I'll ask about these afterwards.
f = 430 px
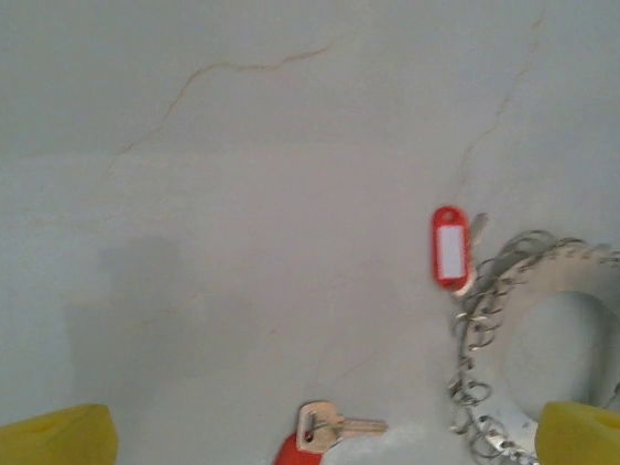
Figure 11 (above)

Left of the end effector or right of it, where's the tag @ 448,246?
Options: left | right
right

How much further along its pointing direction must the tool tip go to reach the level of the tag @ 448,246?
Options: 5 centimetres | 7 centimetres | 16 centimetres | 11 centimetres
16 centimetres

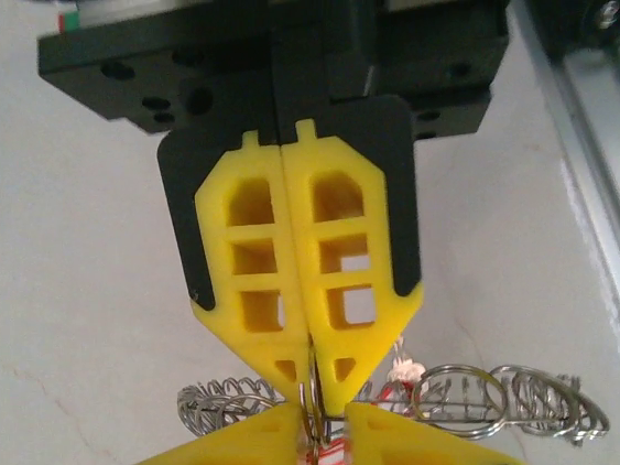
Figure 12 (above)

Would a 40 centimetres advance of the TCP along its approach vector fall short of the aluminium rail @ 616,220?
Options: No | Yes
No

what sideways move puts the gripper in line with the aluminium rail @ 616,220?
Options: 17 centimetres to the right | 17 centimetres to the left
17 centimetres to the right

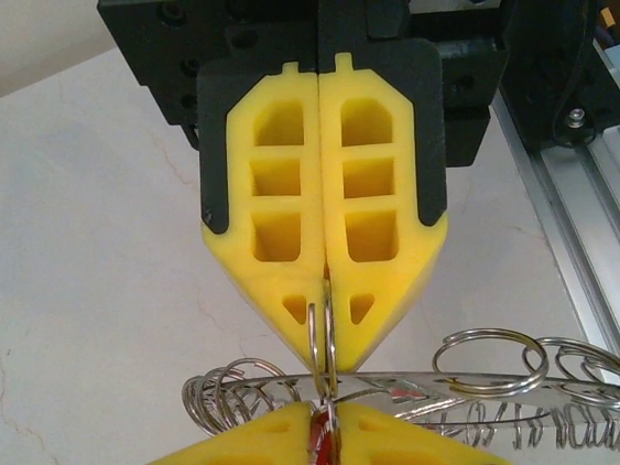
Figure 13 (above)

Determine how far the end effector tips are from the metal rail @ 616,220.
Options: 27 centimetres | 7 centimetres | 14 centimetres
27 centimetres

